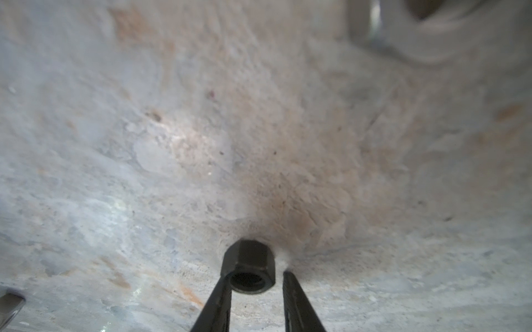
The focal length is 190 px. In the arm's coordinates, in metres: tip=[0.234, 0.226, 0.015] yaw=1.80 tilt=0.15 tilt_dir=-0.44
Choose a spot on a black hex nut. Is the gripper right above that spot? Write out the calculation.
Black hex nut: at (248, 259)
Going straight down, the gripper lands at: (254, 279)
Error right in the picture ≈ -0.001 m
Error up in the picture ≈ 0.025 m
Picture right, in the arm's axes = (cos(yaw), sin(yaw)) = (cos(1.80), sin(1.80)) = (-0.227, 0.974)
Picture up, in the arm's axes = (-sin(yaw), cos(yaw)) = (-0.974, -0.227)
Move = error right × picture right + error up × picture up = -0.001 × (-0.227, 0.974) + 0.025 × (-0.974, -0.227) = (-0.024, -0.007) m
Target = tip + move = (0.234, 0.226) + (-0.024, -0.007) = (0.210, 0.219) m
Length of the move = √((-0.024)² + (-0.007)²) = 0.025 m
Lined up (within 0.02 m)? 0.025 ≥ 0.02, so no
